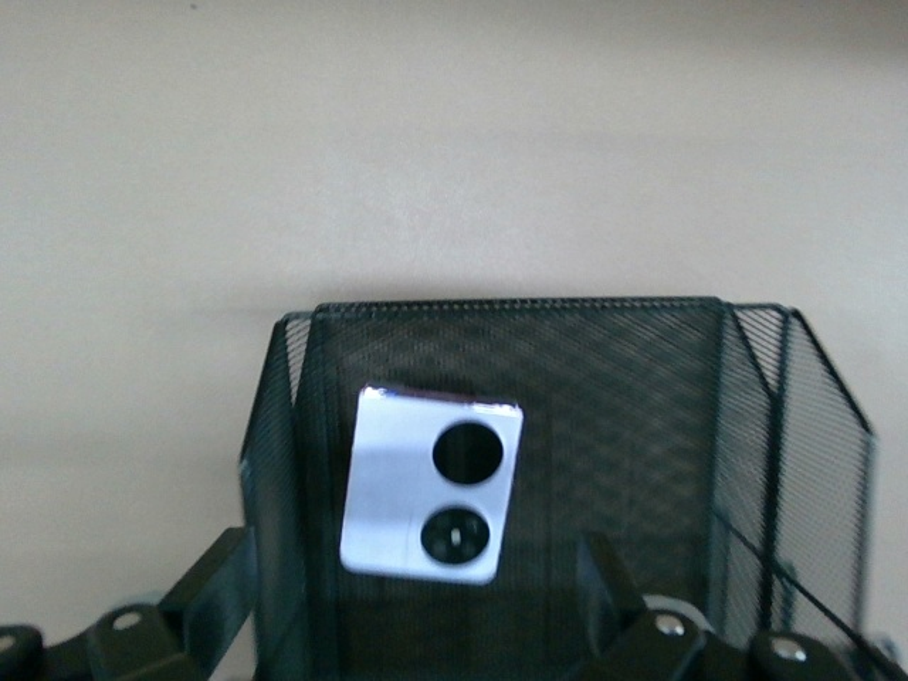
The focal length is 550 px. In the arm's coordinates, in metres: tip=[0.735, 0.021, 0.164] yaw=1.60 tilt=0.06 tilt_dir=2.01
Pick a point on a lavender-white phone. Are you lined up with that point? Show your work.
Lavender-white phone: at (429, 485)
Going straight down, the gripper lands at: (422, 459)
Offset right in the picture: about 0.003 m
Offset up in the picture: about -0.012 m
Picture right, in the arm's axes = (cos(yaw), sin(yaw)) = (cos(1.60), sin(1.60)) = (-0.029, 1.000)
Picture up, in the arm's axes = (-sin(yaw), cos(yaw)) = (-1.000, -0.029)
Move = offset right * picture right + offset up * picture up = 0.003 * (-0.029, 1.000) + (-0.012) * (-1.000, -0.029) = (0.012, 0.003) m
Target = tip + move = (0.735, 0.021) + (0.012, 0.003) = (0.747, 0.024) m
Length of the move = sqrt(0.012^2 + 0.003^2) = 0.012 m
Lined up (within 0.02 m)? 0.012 < 0.02, so yes
